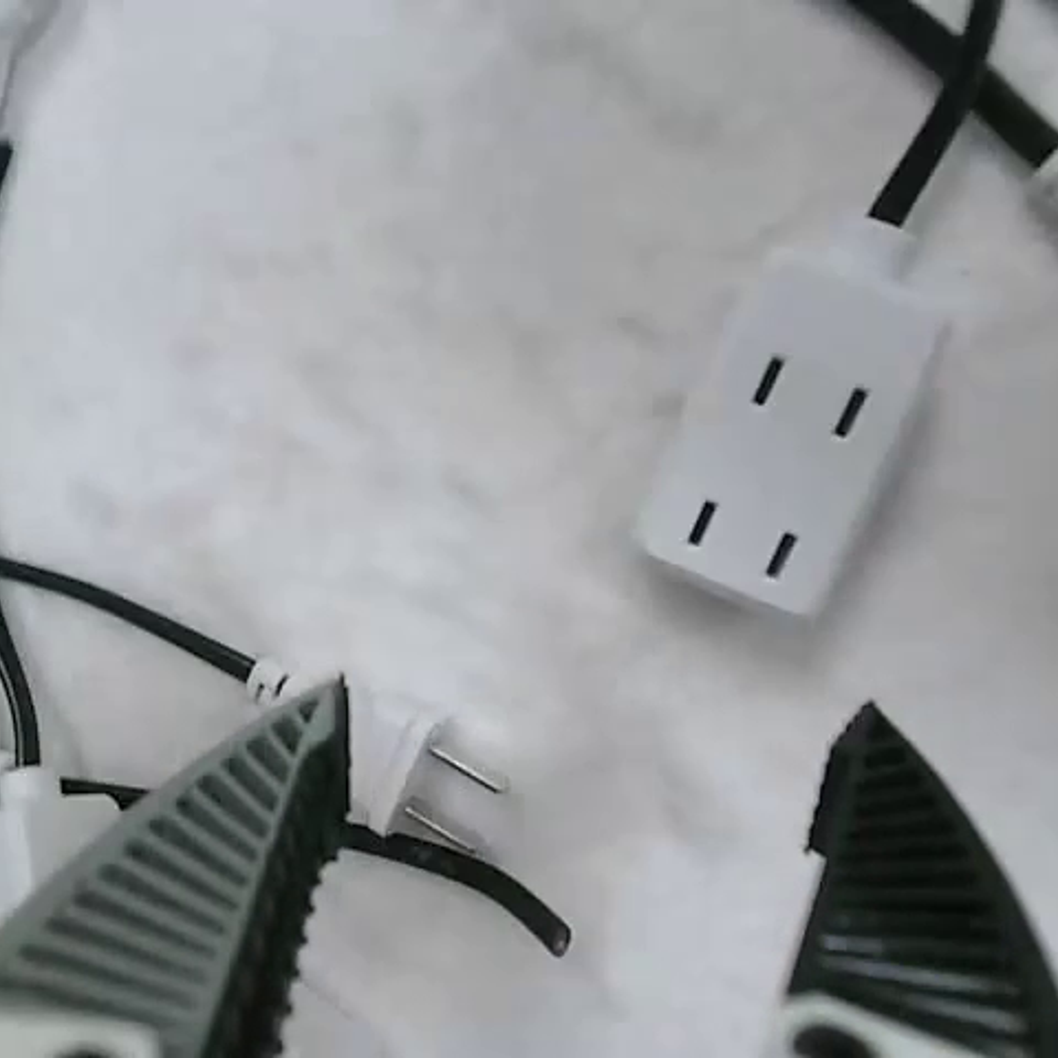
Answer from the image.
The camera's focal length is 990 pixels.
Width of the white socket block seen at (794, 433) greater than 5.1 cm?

no

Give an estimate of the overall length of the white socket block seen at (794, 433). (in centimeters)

5.1

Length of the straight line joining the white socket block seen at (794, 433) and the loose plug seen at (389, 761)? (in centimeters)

9.1

